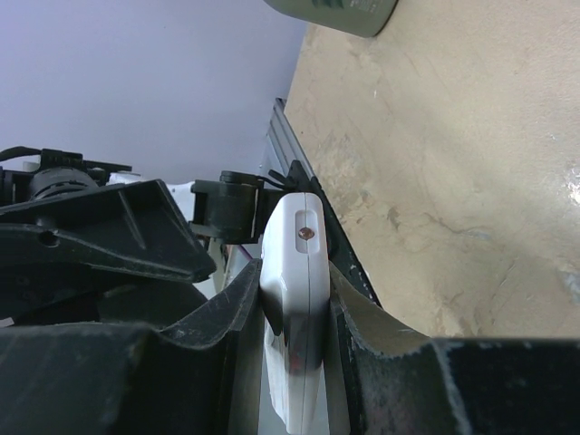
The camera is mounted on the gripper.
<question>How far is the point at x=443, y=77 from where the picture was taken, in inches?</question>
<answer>10.7 inches</answer>
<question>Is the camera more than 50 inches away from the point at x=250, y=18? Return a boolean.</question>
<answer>false</answer>
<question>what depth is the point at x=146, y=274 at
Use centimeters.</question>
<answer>16.6 centimeters</answer>
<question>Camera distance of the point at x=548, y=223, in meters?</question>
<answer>0.190 meters</answer>
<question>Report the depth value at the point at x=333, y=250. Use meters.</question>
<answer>0.420 meters</answer>
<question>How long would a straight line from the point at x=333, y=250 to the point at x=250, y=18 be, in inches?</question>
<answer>16.2 inches</answer>
